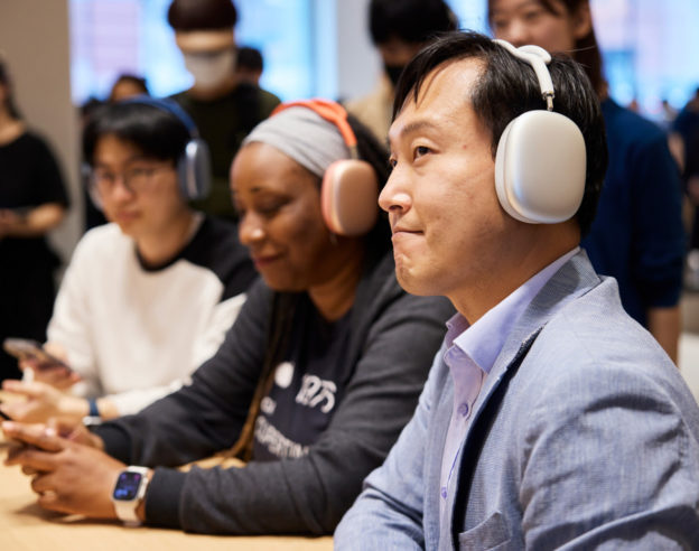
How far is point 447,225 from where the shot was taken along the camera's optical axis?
902mm

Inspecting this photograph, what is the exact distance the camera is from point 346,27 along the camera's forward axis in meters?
7.30

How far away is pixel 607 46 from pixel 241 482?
22.0 ft

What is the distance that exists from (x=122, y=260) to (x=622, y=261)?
125cm

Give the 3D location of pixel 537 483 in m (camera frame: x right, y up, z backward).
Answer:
(0.17, -0.18, -0.74)

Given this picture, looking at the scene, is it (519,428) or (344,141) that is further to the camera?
(344,141)

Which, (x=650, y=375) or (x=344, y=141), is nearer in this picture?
(x=650, y=375)

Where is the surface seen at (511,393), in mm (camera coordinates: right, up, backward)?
(161, -118, -832)

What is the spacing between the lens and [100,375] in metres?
2.18

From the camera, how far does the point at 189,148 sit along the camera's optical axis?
2.03m

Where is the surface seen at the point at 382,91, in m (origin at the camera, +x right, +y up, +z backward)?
(0.10, 0.58, -2.64)

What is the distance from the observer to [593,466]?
0.71 m

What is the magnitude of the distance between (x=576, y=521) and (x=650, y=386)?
5.1 inches

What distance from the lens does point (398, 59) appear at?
236 cm

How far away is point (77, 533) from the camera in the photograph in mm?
1279

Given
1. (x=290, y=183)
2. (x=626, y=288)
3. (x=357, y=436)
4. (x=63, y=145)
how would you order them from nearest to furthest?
(x=357, y=436) < (x=290, y=183) < (x=626, y=288) < (x=63, y=145)

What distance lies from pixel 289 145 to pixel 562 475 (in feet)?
3.12

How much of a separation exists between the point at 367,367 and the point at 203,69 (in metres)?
1.60

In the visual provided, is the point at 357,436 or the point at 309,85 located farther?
the point at 309,85

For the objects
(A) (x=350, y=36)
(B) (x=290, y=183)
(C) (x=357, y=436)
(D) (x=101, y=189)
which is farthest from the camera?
(A) (x=350, y=36)

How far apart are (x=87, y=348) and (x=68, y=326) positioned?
78 millimetres

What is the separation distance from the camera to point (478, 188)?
893mm

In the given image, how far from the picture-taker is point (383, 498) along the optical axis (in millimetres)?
1124
